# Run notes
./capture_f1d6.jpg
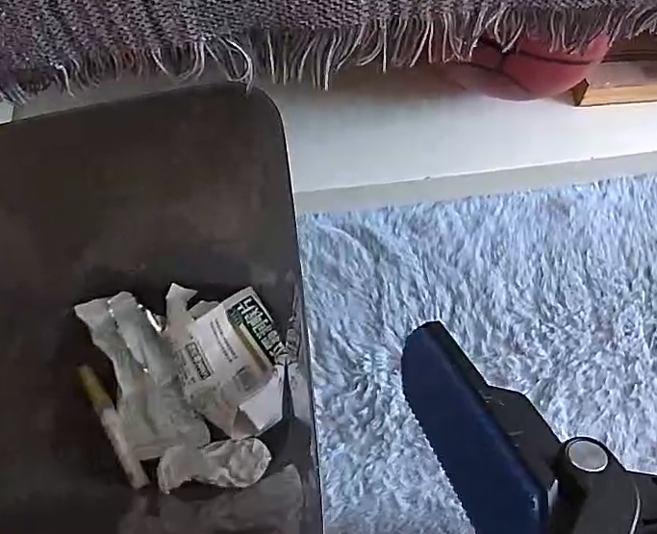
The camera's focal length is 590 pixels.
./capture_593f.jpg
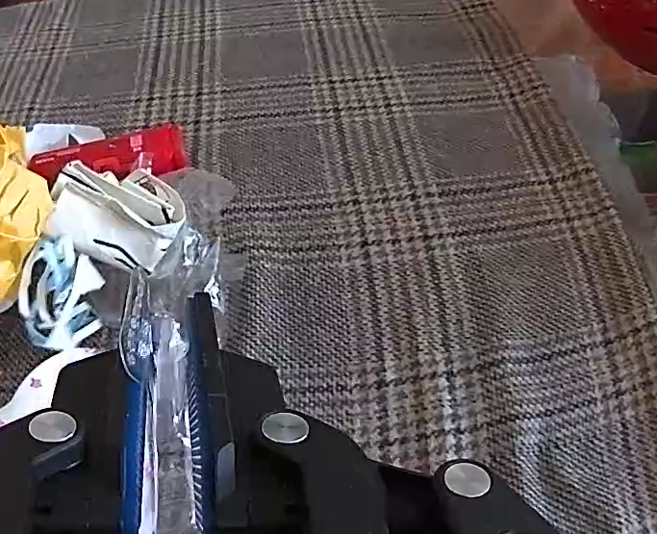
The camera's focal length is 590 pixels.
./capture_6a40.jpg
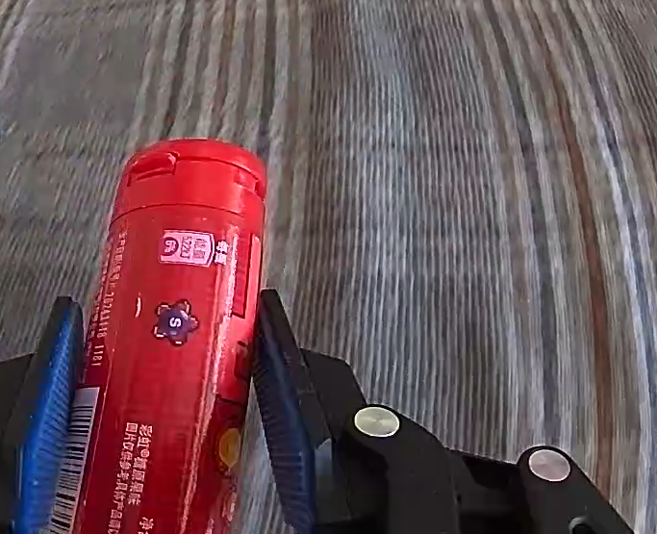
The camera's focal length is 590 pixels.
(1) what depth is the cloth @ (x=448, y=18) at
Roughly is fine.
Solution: Around 21 centimetres
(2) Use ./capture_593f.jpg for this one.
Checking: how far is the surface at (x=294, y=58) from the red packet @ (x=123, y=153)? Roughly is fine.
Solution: Around 15 centimetres
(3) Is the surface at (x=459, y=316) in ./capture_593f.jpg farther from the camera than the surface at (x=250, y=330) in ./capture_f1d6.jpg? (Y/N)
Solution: Y
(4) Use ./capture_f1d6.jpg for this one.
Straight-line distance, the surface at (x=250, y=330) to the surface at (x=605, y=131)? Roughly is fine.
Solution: Around 36 centimetres
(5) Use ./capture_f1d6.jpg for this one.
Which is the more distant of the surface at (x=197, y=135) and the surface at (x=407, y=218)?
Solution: The surface at (x=407, y=218)
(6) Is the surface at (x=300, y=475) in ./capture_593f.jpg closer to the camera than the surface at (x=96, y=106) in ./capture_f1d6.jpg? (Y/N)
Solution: Y
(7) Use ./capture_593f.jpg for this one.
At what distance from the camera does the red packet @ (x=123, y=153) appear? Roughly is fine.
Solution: Around 31 centimetres
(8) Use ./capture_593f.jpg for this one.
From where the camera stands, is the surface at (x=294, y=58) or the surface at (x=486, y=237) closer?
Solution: The surface at (x=486, y=237)
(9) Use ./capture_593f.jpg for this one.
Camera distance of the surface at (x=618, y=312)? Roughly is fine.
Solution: Around 29 centimetres
